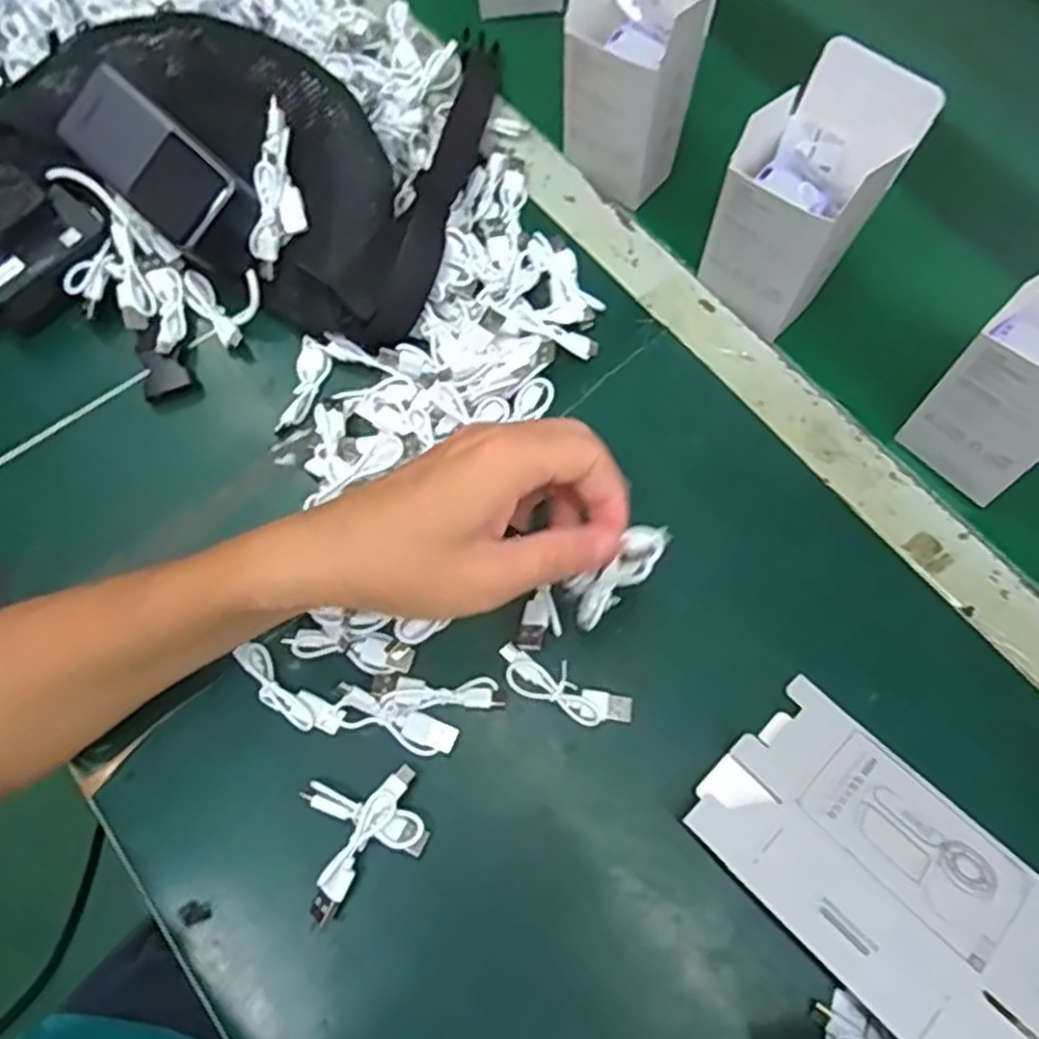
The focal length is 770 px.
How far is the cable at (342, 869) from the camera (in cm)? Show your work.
Endpoints: (321, 782), (321, 926)
Actual size ≈ 6.7 cm
Size in pixels = 926 − 782 = 144 px
Depth = focal length × actual size / size in pixels = 770 × 6.7 / 144 = 35.8 cm
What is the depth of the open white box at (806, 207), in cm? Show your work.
Endpoints: (886, 58), (719, 300)
Actual size ≈ 16.1 cm
Size in pixels = √((886 − 719)² + (300 − 58)²) = 294 px
Depth = focal length × actual size / size in pixels = 770 × 16.1 / 294 = 42.2 cm
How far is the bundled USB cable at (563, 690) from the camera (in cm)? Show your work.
Endpoints: (499, 653), (631, 718)
Actual size ≈ 7.6 cm
Size in pixels = √((631 − 499)² + (718 − 653)²) = 147 px
Depth = focal length × actual size / size in pixels = 770 × 7.6 / 147 = 39.8 cm
